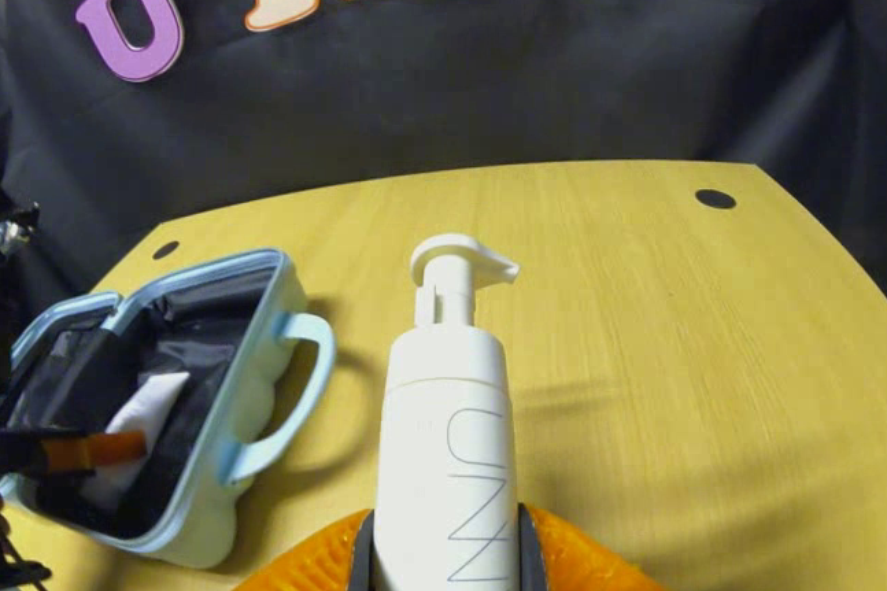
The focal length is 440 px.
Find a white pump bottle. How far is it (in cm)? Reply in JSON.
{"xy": [447, 446], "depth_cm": 12.7}
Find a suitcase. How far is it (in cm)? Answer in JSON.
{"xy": [214, 501], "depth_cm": 24.6}
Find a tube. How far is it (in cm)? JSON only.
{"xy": [146, 412], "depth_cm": 34.8}
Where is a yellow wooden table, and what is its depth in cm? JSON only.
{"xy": [735, 405], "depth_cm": 28.6}
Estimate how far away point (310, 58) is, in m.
0.540
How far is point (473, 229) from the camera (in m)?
0.532
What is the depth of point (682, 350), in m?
0.336
